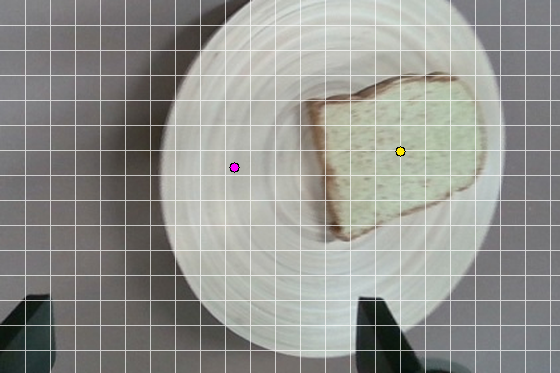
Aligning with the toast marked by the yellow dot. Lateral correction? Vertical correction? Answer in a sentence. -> It needs 0.141 m right and 0.025 m up.
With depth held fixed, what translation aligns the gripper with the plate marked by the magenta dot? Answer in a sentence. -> It needs 0.007 m right and 0.017 m up.
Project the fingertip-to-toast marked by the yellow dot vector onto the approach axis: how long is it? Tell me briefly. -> 0.255 m or so.
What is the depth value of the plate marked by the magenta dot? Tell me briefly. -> 0.381 m or so.
